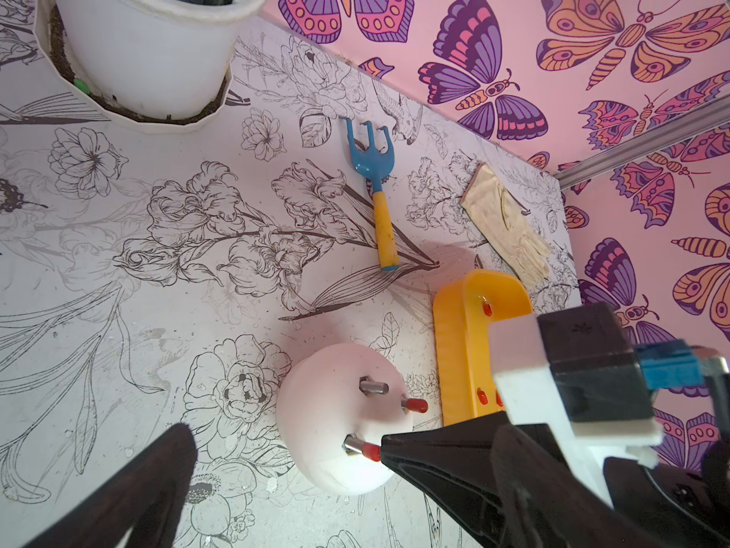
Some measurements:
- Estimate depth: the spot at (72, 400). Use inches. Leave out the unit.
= 8.8
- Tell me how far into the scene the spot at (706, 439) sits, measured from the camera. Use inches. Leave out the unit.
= 23.9
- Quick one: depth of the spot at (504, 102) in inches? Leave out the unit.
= 23.8
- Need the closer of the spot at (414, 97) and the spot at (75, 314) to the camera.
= spot at (75, 314)
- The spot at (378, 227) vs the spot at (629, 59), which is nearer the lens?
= spot at (378, 227)
